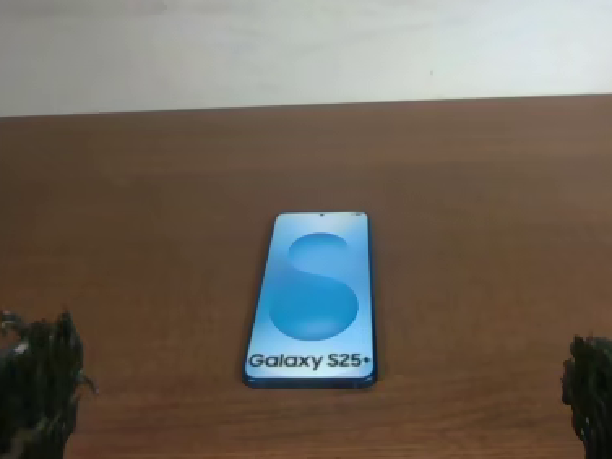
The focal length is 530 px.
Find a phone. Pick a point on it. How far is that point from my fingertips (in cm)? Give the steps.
Where the fingertips would meet: at (328, 361), depth ~ 9.5 cm
Phone: at (312, 338), depth ~ 31.7 cm
Ahead = object depth - fingertip depth = 31.7 - 9.5 = 22.2 cm
Right of the fingertips ~ -1.2 cm
Down from the fingertips ~ 6.4 cm
Total distance = sqrt(ahead**2 + right**2 + down**2) = sqrt(22.2**2 + (-1.2)**2 + 6.4**2) = 23.1 cm
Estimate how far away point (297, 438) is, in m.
0.27
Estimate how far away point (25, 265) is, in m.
0.39
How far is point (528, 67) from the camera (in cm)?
61.6
